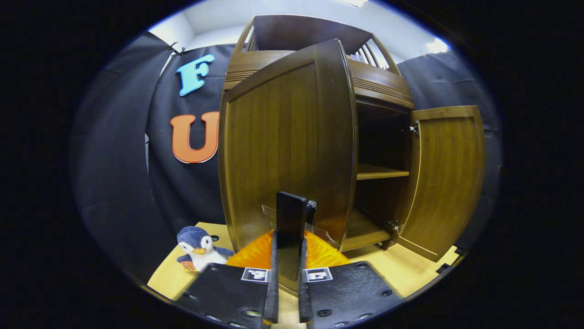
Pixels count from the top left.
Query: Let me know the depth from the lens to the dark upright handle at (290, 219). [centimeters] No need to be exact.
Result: 12 cm from the camera.
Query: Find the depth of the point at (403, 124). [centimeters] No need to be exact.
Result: Estimated at 36 cm.
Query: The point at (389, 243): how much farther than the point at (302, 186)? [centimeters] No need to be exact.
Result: The point at (389, 243) sits 22 cm further back.
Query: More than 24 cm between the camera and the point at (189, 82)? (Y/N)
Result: Y
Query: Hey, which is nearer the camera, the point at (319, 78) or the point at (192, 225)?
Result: That would be the point at (319, 78).
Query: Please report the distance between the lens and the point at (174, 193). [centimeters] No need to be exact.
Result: Estimated at 64 cm.
